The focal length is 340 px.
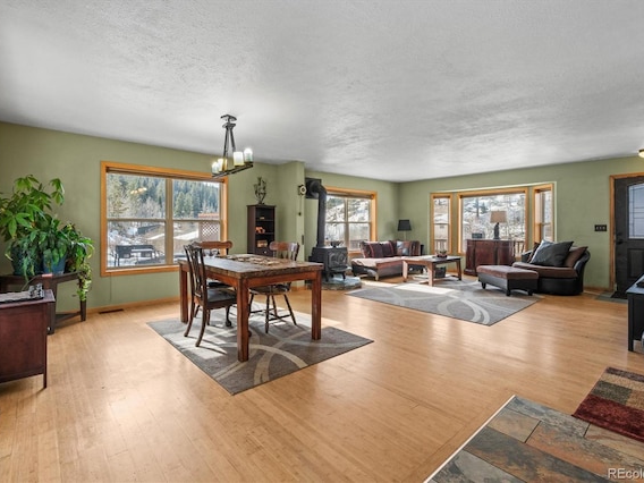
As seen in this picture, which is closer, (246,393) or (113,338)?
(246,393)

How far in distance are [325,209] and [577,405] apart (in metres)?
5.72

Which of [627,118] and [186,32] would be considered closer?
[186,32]

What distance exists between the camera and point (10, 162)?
404cm

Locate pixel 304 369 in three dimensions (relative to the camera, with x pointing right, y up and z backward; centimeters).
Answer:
(-14, -104, -280)

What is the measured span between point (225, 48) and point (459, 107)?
8.02 ft

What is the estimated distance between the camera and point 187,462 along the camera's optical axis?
1681mm

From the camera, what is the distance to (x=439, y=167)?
707 centimetres

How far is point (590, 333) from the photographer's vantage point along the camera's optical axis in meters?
3.72

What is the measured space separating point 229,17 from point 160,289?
13.9 feet

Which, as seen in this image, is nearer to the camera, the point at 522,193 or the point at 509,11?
the point at 509,11

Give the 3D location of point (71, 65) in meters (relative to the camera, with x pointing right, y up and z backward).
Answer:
(-1.94, 1.37, -2.63)

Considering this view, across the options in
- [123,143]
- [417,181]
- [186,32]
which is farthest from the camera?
[417,181]

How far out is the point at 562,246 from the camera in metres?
5.98

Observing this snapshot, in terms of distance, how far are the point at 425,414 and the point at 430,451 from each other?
1.21 feet

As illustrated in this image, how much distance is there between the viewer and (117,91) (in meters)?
3.12

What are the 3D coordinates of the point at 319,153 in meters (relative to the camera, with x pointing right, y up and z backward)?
(-0.05, 1.49, -5.81)

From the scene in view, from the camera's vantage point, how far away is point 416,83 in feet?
9.89

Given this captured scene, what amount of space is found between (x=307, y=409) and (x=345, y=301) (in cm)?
322

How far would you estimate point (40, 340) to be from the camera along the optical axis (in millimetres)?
2420

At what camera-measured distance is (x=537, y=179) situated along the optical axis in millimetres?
6942

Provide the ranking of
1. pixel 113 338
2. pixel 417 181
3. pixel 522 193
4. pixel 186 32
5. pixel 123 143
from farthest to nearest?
1. pixel 417 181
2. pixel 522 193
3. pixel 123 143
4. pixel 113 338
5. pixel 186 32

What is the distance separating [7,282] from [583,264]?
7863mm
